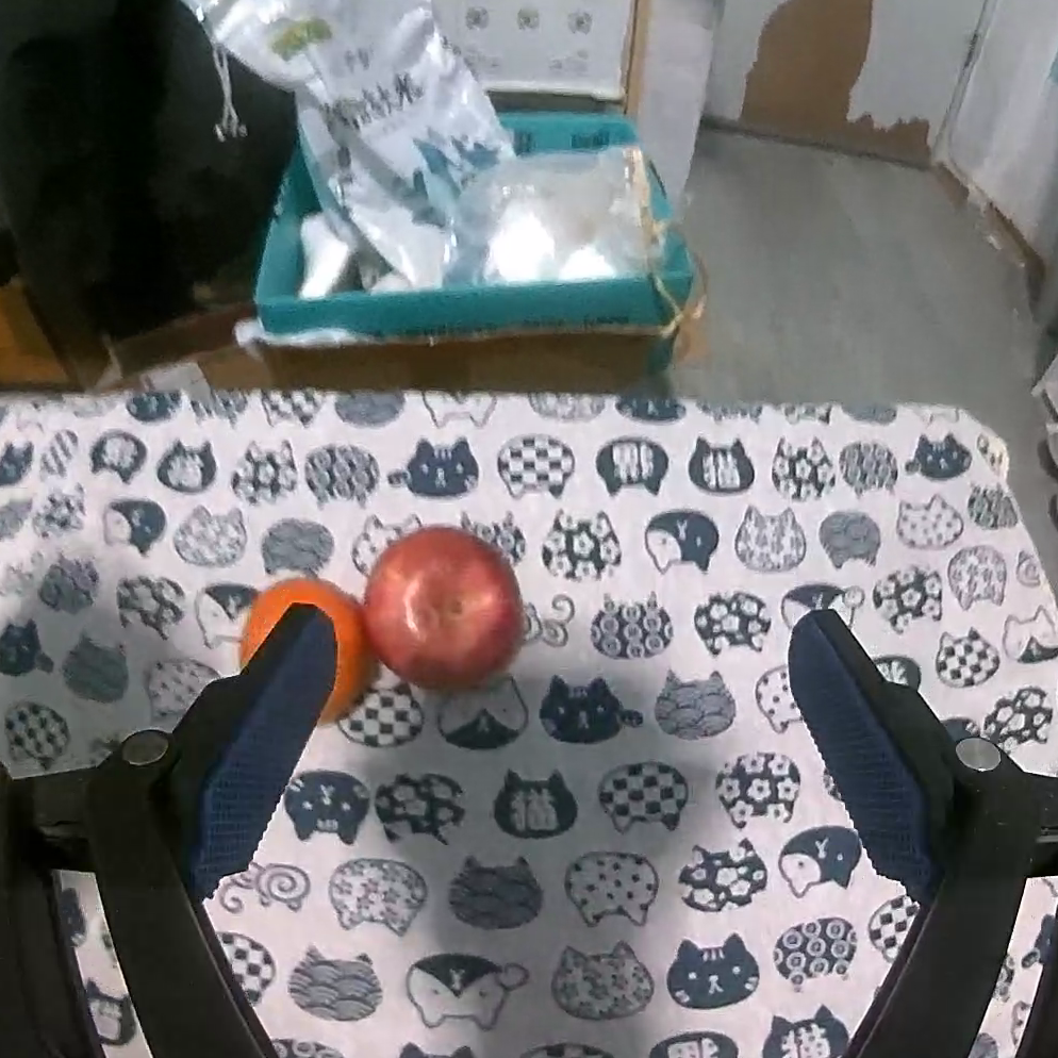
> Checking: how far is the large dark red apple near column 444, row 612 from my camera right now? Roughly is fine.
0.26 m
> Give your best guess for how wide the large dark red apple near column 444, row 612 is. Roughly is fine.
0.07 m
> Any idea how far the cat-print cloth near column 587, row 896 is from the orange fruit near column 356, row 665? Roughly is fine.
0.14 m
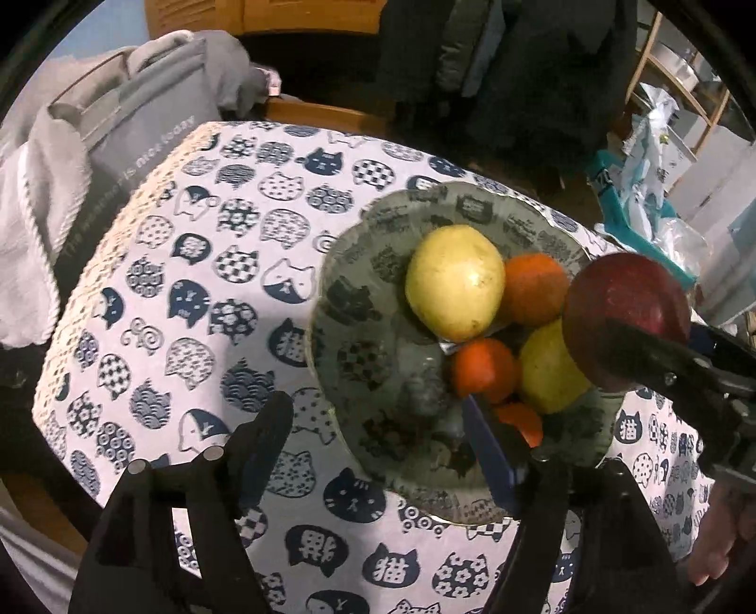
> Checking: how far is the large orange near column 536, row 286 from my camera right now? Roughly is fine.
0.18 m
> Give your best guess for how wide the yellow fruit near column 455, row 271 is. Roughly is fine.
0.07 m
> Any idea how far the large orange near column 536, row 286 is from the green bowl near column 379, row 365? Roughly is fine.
0.13 m
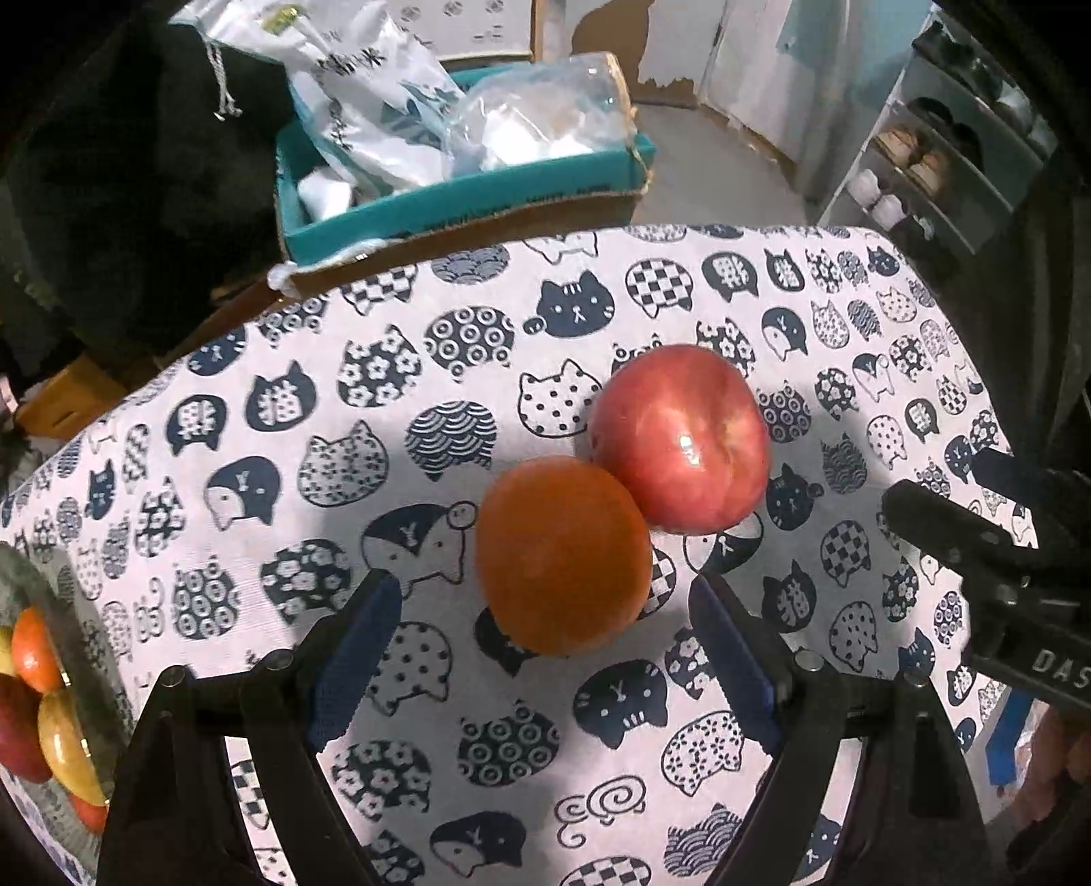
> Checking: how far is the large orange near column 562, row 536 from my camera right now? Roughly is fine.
0.11 m
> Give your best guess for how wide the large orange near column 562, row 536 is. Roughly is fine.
0.05 m
